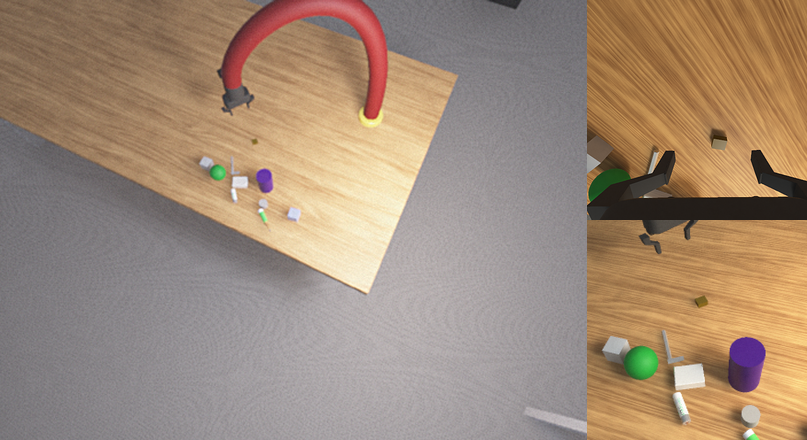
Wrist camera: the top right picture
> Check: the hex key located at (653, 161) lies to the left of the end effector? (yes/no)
Yes
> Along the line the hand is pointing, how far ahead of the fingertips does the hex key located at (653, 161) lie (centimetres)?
10.3 centimetres
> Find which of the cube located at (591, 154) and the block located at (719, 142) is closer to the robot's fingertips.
The block
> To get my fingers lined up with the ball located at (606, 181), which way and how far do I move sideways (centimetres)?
15.6 centimetres to the left
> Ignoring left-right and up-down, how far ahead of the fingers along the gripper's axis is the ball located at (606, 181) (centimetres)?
7.1 centimetres
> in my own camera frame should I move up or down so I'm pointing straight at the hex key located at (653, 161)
Down
